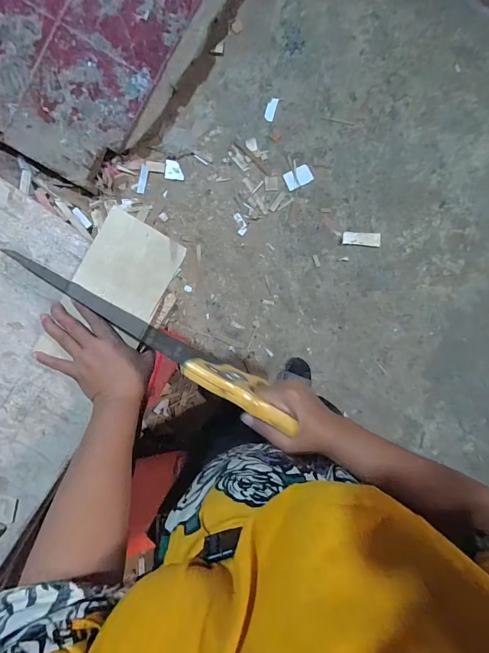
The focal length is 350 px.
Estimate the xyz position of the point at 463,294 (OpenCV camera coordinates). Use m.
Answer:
(0.757, -0.110, 1.207)

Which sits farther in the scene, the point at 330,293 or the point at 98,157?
the point at 330,293

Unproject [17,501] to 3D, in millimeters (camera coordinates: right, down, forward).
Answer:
(-316, 243, 486)

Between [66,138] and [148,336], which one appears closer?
[148,336]

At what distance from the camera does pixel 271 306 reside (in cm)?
118.8

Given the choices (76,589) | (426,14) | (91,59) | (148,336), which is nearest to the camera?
(76,589)

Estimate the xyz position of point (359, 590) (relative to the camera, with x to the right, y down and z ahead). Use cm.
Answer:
(7.0, 16.1, 21.3)

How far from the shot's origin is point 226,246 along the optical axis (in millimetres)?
1163

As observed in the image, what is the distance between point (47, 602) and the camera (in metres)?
0.242

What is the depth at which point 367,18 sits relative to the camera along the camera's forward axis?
1.066 metres

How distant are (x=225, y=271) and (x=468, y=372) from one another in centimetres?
93.1

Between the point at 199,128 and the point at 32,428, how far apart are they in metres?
0.978

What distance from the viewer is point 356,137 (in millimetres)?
1122

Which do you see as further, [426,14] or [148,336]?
[426,14]

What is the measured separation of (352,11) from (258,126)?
437mm

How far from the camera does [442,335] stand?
4.006 ft

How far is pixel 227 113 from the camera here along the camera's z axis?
108.7 centimetres

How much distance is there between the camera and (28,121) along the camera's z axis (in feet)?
3.198

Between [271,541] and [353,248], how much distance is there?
1038 mm

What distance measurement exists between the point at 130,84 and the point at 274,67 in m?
0.439

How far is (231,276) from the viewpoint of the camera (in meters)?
1.180

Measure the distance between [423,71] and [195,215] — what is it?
2.758 ft

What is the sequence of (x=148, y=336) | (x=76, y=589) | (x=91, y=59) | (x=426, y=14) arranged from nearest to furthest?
(x=76, y=589) < (x=148, y=336) < (x=91, y=59) < (x=426, y=14)
